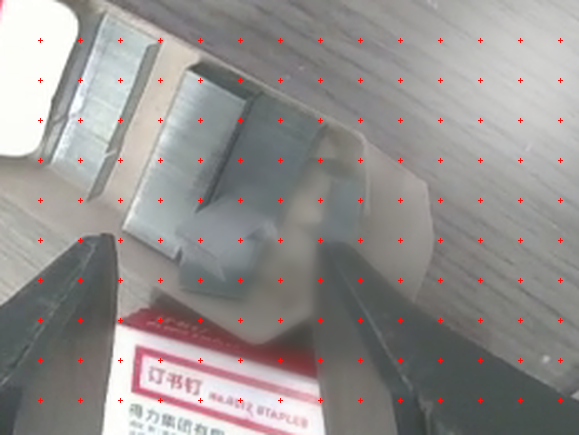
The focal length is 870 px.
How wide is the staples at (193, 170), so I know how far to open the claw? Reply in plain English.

0.012 m

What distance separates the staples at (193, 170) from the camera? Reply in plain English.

0.158 m or so.

